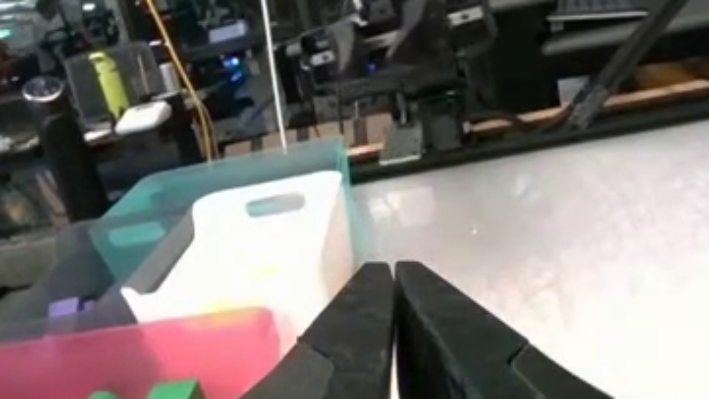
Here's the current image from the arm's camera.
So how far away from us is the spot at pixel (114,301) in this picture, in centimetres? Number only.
41.5
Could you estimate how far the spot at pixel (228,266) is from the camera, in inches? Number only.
22.7
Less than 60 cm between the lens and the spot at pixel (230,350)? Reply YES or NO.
YES.
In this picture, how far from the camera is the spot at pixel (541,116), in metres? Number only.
0.841
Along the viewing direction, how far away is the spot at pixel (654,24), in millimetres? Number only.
679
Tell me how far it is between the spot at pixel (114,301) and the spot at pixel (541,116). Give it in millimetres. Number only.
611
